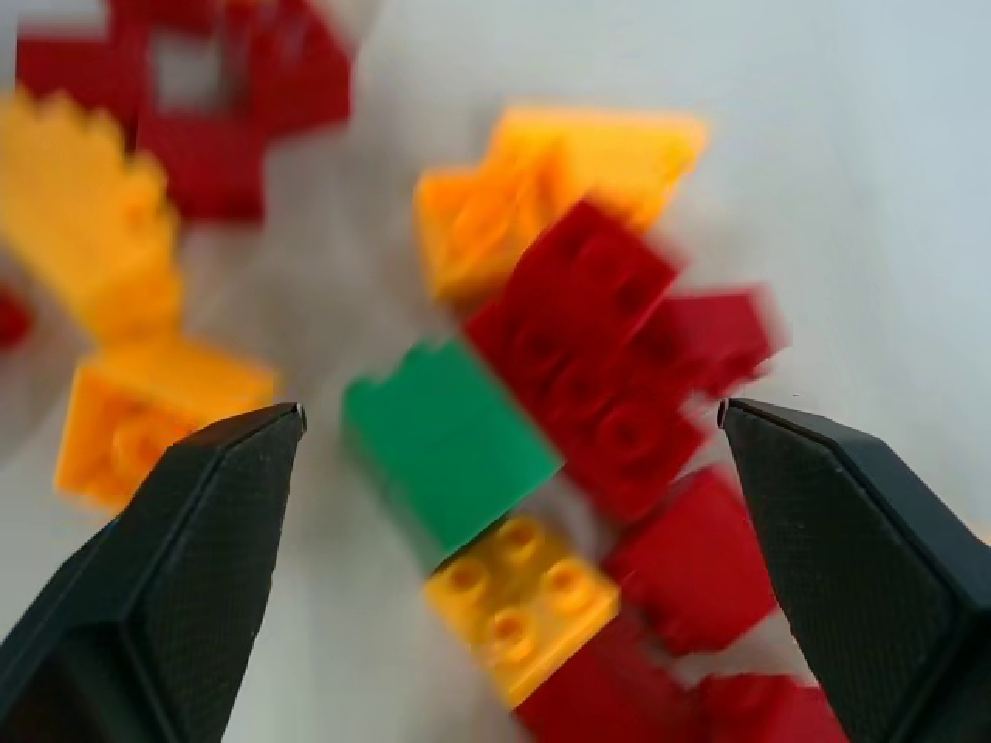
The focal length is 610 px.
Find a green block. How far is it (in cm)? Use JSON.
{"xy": [446, 437], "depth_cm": 12.8}
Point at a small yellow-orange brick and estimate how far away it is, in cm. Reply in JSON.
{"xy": [517, 599], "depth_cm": 12.6}
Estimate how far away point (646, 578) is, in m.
0.139
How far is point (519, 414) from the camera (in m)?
0.131
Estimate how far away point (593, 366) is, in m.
0.145
